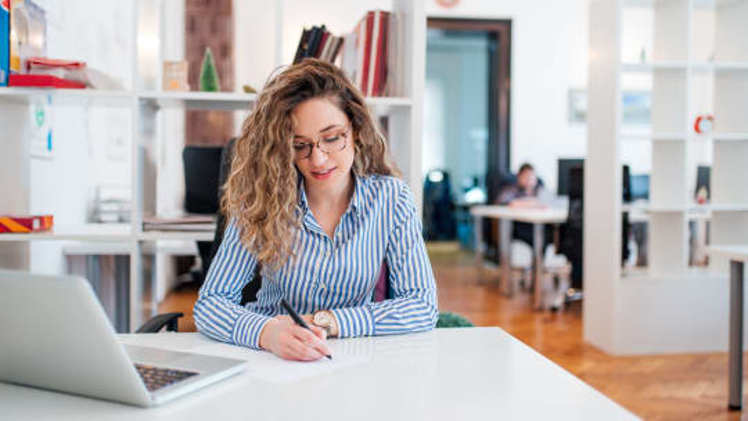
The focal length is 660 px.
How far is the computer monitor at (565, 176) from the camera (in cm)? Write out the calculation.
Endpoints: (566, 158), (566, 195)
Real size ≈ 30.2 cm
Apparent size = 195 − 158 = 37 px
Depth = focal length × real size / apparent size = 660 × 30.2 / 37 = 538.7 cm
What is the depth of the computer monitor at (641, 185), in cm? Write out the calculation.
Endpoints: (640, 174), (640, 199)
Real size ≈ 21.1 cm
Apparent size = 199 − 174 = 25 px
Depth = focal length × real size / apparent size = 660 × 21.1 / 25 = 557.0 cm
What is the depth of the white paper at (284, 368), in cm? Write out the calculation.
Endpoints: (190, 350), (361, 362)
Real size ≈ 25.9 cm
Apparent size = √((361 − 190)² + (362 − 350)²) = 171 px
Depth = focal length × real size / apparent size = 660 × 25.9 / 171 = 100.0 cm
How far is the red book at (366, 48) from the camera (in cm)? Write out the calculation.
Endpoints: (371, 11), (363, 94)
Real size ≈ 28.1 cm
Apparent size = √((371 − 363)² + (94 − 11)²) = 83 px
Depth = focal length × real size / apparent size = 660 × 28.1 / 83 = 223.4 cm
